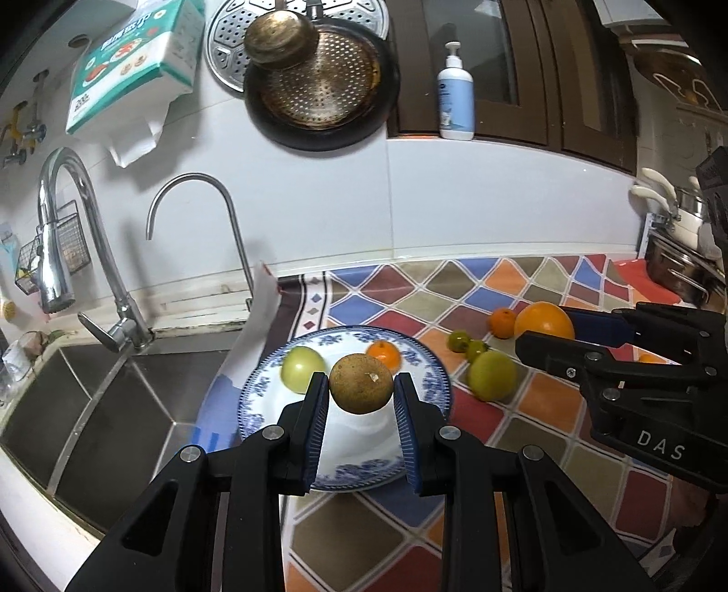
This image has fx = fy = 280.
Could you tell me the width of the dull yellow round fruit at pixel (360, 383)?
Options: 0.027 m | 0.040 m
0.027 m
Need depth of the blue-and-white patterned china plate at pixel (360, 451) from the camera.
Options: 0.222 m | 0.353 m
0.222 m
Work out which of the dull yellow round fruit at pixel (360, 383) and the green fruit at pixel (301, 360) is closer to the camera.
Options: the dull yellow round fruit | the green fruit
the dull yellow round fruit
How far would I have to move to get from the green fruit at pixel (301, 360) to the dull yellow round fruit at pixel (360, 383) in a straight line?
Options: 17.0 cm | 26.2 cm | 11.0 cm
17.0 cm
